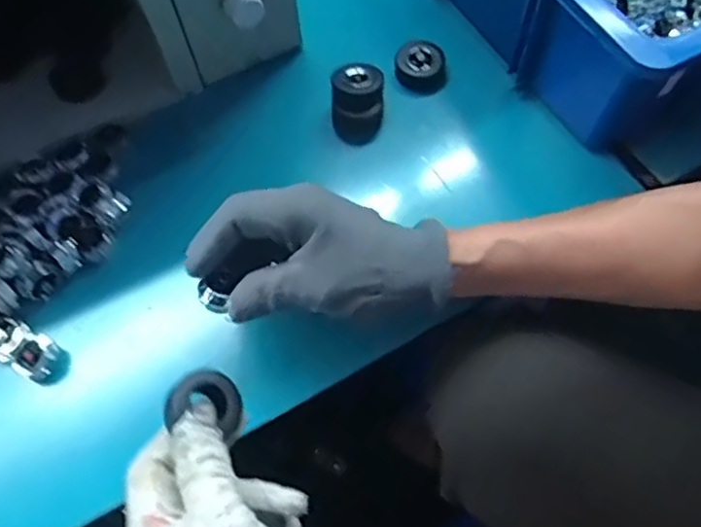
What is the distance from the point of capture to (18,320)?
398 mm

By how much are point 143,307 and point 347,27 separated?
1.106 ft

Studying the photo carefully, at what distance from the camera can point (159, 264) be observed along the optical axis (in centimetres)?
42.8

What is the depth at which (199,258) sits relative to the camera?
33.8 cm

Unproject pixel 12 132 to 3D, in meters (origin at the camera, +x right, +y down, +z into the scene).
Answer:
(-0.253, -0.098, 0.465)

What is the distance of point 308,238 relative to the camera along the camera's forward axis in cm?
33.0

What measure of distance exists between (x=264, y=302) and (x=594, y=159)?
0.856ft

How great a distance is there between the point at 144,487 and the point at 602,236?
265mm

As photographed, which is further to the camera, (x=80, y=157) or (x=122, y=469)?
(x=80, y=157)

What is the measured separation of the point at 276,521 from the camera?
324mm

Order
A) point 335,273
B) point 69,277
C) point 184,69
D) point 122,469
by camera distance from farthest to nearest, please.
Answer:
point 184,69, point 69,277, point 122,469, point 335,273

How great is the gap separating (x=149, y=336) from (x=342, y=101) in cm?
20.6

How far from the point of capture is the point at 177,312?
0.41 m

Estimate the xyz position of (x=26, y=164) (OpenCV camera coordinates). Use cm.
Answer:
(-23.0, -7.1, 44.3)

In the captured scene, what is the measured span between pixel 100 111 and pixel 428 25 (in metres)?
0.28

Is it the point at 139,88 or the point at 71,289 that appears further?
the point at 139,88

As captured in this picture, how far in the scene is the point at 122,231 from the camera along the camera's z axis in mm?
426

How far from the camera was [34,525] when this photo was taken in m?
0.36

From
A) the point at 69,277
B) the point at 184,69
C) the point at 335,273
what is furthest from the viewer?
the point at 184,69

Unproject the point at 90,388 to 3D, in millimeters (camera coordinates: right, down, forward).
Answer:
(-160, 76, 397)

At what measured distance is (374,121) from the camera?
462mm

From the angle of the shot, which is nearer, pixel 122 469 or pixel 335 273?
pixel 335 273

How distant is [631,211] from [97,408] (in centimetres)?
33.0
